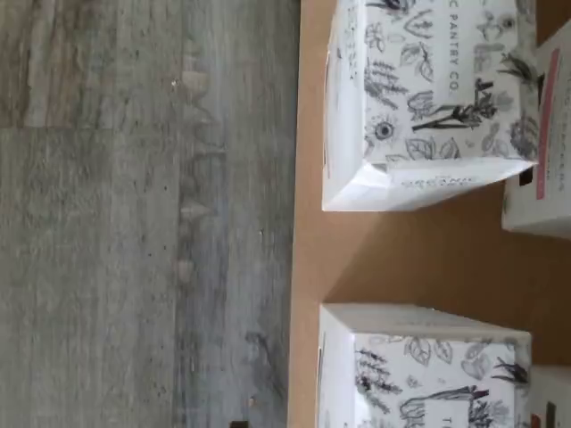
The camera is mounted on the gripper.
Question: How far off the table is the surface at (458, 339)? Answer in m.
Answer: Its height is 0.188 m.

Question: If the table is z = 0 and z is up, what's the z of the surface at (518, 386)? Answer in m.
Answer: Its height is 0.187 m.

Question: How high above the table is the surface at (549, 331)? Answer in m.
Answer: Its height is 0.000 m.

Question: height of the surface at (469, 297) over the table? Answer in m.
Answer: It's 0.000 m up.

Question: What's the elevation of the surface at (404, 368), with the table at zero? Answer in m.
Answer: Its height is 0.188 m.

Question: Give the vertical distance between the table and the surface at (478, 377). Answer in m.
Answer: It's 0.188 m up.

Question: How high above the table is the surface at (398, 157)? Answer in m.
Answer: Its height is 0.185 m.

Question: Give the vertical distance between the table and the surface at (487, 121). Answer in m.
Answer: It's 0.187 m up.

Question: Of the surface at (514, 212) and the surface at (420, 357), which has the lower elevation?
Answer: The surface at (514, 212) is lower.

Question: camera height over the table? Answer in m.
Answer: It's 0.377 m up.

